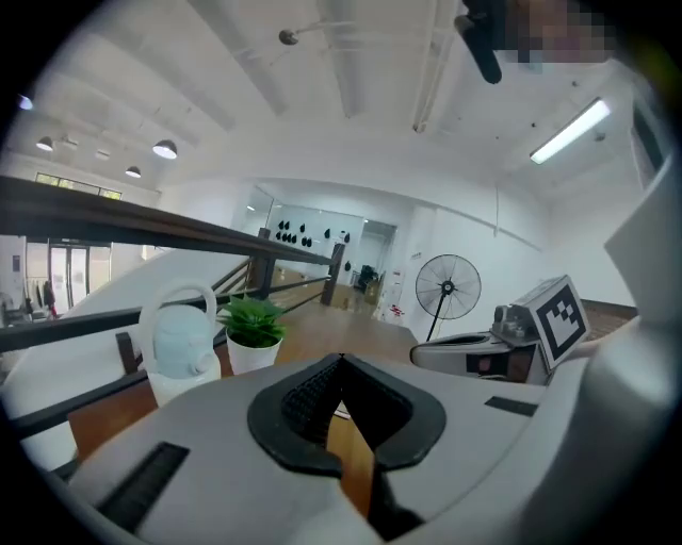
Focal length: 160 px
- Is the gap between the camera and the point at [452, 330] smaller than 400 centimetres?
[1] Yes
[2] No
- 1
